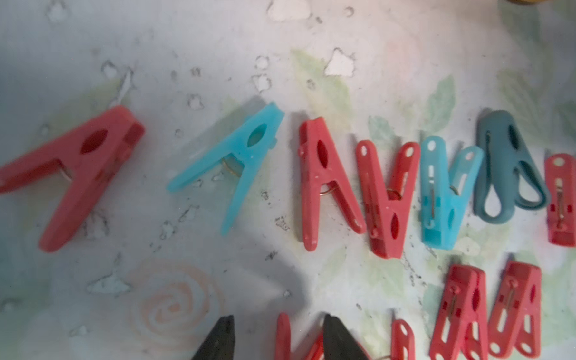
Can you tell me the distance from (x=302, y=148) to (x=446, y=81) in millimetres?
96

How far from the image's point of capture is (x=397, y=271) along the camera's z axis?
12.0cm

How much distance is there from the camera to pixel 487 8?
13.7cm

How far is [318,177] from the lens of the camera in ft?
0.32

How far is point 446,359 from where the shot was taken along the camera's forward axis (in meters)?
0.12

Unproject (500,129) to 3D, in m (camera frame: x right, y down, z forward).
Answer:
(0.116, -0.025, 0.126)

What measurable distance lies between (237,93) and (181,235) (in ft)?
0.21

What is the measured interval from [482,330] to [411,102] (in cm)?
12.5

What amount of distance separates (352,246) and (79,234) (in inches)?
4.82

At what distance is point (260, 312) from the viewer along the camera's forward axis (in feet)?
0.33

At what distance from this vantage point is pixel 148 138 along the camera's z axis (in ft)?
0.30

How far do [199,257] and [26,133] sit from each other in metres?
0.08

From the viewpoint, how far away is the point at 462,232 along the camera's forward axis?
0.13 meters

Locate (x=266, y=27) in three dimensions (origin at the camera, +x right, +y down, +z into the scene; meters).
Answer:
(-0.010, -0.065, 0.104)

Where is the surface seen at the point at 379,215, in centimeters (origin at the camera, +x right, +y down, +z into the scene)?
(4.4, 1.7, 10.6)

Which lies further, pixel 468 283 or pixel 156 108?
pixel 468 283

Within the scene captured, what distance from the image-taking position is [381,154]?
4.68 inches

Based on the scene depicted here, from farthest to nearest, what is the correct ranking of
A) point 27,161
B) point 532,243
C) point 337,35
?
point 532,243
point 337,35
point 27,161

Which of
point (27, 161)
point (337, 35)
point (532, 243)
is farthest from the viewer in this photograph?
point (532, 243)

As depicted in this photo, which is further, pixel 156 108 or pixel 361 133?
pixel 361 133

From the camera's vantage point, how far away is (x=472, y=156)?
127 mm

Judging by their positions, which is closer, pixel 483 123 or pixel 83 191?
pixel 83 191

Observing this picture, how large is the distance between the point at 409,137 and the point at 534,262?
0.412 feet
